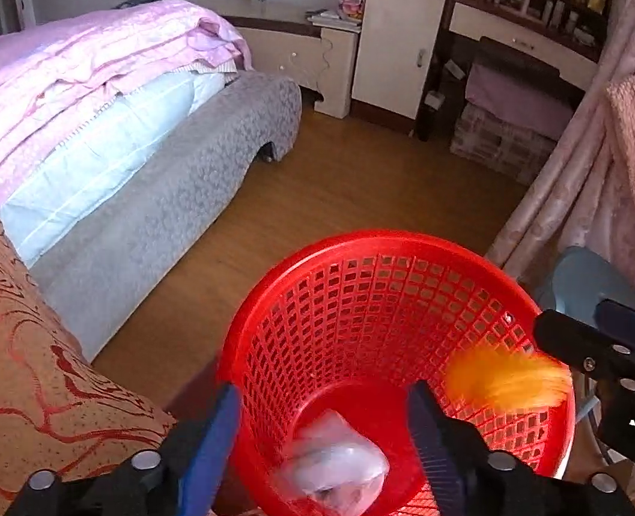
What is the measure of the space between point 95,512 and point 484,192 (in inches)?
53.57

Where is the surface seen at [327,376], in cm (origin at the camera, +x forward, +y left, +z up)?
(33.1, -0.9, -10.9)

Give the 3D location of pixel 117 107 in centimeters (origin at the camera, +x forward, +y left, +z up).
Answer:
(64.6, 41.1, 32.3)

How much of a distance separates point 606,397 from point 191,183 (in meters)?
0.858

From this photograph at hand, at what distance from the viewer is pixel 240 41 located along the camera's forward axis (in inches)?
36.96

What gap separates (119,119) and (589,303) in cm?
100.5

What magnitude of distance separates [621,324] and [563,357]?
0.205ft

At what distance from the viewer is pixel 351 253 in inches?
9.50

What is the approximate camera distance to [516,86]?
112.8cm

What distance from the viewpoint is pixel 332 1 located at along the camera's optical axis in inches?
57.31

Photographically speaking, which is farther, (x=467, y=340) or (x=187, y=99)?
(x=187, y=99)

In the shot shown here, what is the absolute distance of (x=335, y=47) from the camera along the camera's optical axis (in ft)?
4.182

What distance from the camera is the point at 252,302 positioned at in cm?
20.1

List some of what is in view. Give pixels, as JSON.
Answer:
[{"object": "clear plastic wrapper", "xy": [333, 470]}]

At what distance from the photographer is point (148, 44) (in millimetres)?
668

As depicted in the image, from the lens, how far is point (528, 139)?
3.933 ft

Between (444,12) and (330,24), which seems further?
(330,24)

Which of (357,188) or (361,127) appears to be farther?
(361,127)
